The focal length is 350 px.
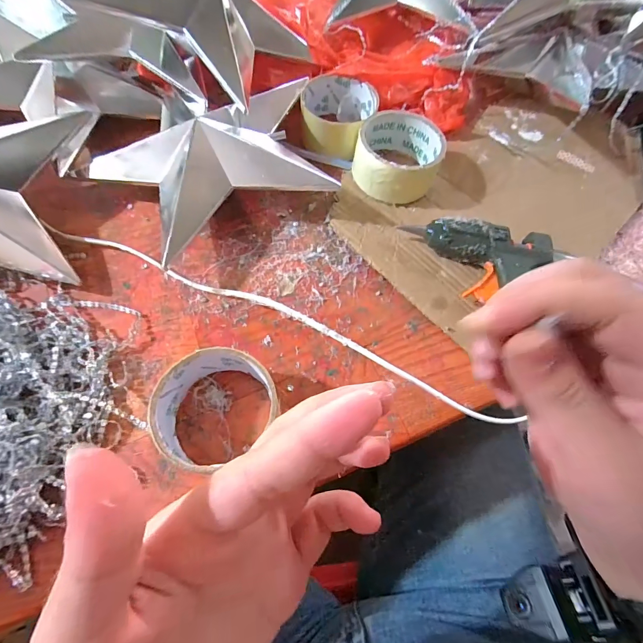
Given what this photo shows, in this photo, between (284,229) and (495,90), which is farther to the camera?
(495,90)

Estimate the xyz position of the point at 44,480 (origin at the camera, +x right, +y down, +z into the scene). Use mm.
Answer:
(-183, 105, 232)

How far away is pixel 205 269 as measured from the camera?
1.064ft

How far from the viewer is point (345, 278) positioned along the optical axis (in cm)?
32.5

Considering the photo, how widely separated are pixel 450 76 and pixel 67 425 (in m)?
0.503

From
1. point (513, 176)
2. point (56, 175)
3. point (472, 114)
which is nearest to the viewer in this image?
point (56, 175)

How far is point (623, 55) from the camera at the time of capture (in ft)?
1.228

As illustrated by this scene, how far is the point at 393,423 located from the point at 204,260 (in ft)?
0.726

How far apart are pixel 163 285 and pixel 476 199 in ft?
1.054

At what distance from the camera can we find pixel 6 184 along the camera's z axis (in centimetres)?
30.0

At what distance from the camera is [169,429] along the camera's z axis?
0.252 meters

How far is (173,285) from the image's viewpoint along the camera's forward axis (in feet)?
1.036

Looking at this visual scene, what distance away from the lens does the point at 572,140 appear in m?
0.412

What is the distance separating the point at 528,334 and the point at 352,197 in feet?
0.922

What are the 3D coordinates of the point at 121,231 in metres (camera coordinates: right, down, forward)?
(-0.192, -0.087, 0.337)

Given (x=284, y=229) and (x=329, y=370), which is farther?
(x=284, y=229)

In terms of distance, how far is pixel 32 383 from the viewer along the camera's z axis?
25.2 cm

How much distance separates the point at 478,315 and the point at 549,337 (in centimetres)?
2.2

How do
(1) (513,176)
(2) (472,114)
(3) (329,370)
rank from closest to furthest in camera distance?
(3) (329,370), (1) (513,176), (2) (472,114)

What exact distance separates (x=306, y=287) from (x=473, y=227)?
157mm

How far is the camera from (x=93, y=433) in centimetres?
25.6

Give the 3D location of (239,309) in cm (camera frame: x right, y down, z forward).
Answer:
(-7.2, -1.1, 30.9)

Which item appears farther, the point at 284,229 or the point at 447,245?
the point at 284,229
